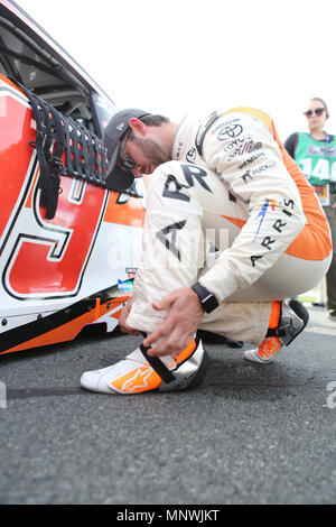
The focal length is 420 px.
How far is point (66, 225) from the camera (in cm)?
111.5
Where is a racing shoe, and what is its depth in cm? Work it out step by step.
Position in the image: (150, 372)
Endpoints: (81, 384), (208, 361)
Span in the image = sqrt((208 - 81)**2 + (384 - 361)**2) = 129 px
True span ~ 26.6 cm
Depth = focal length * true span / span in the image = 420 * 26.6 / 129 = 86.6 cm
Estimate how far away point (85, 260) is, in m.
1.197
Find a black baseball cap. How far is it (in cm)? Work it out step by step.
Position in the image: (113, 148)
Endpoints: (114, 190), (122, 110)
Span in the image = sqrt((122 - 114)**2 + (190 - 110)**2) = 80 px
True span ~ 21.8 cm
Depth = focal length * true span / span in the image = 420 * 21.8 / 80 = 114.5 cm
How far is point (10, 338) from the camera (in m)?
0.981
